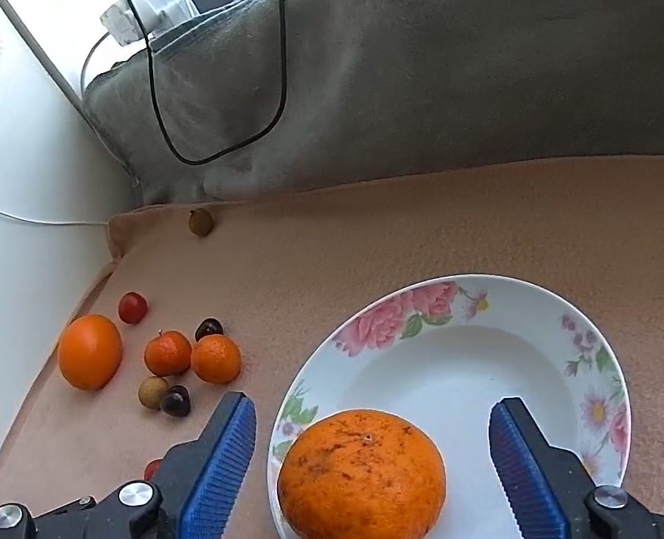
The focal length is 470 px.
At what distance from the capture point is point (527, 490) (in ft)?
0.27

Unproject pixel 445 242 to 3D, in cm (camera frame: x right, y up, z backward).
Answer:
(7.8, 1.9, -31.4)

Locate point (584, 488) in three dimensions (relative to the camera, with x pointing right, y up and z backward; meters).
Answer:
(0.049, -0.043, -0.074)

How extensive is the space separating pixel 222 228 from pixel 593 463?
418mm

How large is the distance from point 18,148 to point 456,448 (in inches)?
21.83

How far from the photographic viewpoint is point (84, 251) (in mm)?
538

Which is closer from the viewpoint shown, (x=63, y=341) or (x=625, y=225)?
(x=625, y=225)

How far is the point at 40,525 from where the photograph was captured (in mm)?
68

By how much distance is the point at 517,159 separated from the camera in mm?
307

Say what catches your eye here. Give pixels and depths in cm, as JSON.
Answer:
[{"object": "white flowered plate", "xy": [516, 298], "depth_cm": 22.6}, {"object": "medium orange", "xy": [89, 351], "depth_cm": 39.5}, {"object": "large orange", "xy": [362, 482], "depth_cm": 16.1}, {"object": "grey blanket roll", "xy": [591, 36], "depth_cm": 21.2}]

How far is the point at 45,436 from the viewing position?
40.3 centimetres

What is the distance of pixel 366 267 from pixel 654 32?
0.828 feet

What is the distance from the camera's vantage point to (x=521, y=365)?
0.711 feet

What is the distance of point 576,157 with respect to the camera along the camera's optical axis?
28.8 centimetres

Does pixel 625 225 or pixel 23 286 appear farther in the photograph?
pixel 23 286

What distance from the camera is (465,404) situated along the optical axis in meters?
0.23

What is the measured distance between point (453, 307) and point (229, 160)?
0.958ft

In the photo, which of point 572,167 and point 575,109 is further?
point 572,167
